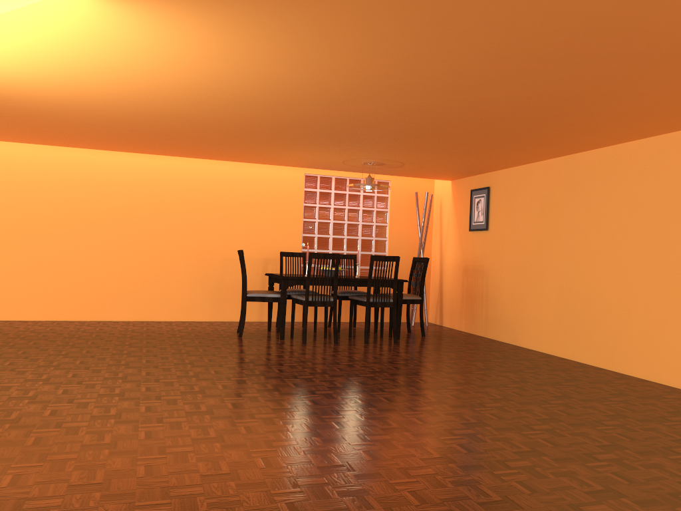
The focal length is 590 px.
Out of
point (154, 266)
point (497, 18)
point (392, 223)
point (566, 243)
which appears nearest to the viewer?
point (497, 18)

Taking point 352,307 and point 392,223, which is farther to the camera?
point 392,223

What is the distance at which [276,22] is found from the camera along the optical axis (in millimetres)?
2380

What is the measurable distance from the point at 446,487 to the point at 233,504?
2.39ft

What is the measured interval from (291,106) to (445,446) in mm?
2273

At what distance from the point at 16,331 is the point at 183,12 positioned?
156 inches

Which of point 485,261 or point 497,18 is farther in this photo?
point 485,261

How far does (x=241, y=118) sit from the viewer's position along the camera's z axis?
412 cm

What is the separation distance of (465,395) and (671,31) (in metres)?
2.11

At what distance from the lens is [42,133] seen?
4994 mm

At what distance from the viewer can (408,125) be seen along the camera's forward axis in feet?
13.6

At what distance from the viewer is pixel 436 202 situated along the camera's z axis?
7266 mm

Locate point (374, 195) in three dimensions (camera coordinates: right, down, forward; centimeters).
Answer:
(40, -72, 710)

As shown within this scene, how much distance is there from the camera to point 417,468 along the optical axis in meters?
2.21

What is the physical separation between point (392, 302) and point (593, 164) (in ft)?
6.75

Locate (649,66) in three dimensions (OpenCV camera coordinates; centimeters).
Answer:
(143, -87, 273)

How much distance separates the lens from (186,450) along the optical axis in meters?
2.31

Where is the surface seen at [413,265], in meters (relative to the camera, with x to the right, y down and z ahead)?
(0.77, 0.11, 6.22)

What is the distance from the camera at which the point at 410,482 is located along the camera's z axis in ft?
6.78

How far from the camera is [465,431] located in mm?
2711

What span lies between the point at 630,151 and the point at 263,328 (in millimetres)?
3735

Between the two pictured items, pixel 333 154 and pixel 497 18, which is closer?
pixel 497 18

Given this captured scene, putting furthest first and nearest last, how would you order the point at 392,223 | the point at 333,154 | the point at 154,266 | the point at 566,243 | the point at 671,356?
the point at 392,223
the point at 154,266
the point at 333,154
the point at 566,243
the point at 671,356
